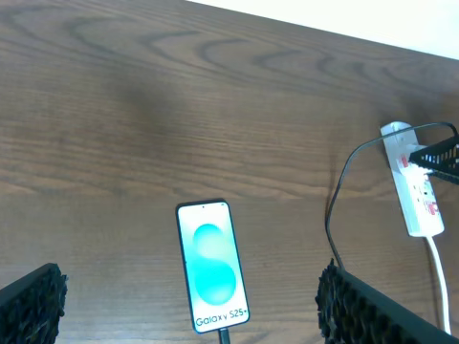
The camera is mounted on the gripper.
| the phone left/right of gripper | Right |
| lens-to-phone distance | 40.3 centimeters |
